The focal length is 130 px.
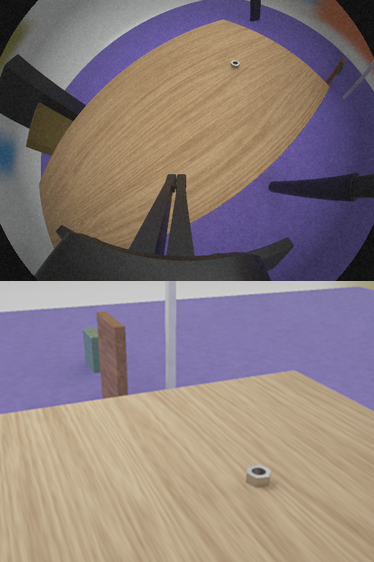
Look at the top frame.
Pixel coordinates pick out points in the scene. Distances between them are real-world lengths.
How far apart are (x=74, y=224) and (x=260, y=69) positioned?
3.039 feet

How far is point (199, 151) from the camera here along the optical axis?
11.13 inches

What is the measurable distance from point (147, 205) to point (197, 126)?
22.7cm

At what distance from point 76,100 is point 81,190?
1511 mm

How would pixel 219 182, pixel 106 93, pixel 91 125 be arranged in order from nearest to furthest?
1. pixel 219 182
2. pixel 91 125
3. pixel 106 93

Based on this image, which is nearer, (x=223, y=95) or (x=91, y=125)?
(x=223, y=95)

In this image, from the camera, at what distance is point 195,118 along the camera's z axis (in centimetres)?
31.0

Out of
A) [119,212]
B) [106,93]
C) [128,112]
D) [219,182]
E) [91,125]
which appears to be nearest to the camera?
[219,182]

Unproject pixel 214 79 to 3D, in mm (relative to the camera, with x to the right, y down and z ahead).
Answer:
(80, -178, 335)

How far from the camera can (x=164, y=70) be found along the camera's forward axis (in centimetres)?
39.8

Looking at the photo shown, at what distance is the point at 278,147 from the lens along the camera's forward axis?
240 mm

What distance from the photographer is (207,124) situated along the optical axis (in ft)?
0.978

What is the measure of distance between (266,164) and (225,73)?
28.0cm

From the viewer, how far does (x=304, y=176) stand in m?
0.743

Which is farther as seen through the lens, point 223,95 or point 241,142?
point 223,95

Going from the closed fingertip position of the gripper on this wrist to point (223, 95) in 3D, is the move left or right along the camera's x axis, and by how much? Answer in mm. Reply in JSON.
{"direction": "right", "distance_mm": 105}

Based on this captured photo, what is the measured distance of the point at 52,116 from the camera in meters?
0.745

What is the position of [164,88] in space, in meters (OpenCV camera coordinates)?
(-0.069, -0.162, 0.368)

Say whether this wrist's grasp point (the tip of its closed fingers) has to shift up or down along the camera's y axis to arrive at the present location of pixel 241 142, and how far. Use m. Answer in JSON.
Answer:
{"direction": "up", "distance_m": 0.030}

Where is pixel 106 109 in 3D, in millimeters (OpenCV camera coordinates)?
(-314, -121, 416)

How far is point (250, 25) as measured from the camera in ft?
4.955

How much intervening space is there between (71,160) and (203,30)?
86.7 centimetres

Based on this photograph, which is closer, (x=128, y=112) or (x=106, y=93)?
(x=128, y=112)

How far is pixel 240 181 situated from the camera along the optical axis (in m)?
0.242

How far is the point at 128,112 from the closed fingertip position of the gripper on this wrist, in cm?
34.3

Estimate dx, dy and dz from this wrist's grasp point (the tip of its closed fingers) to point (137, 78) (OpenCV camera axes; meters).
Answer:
(-0.180, -0.274, 0.311)

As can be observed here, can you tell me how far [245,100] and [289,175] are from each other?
0.948 m
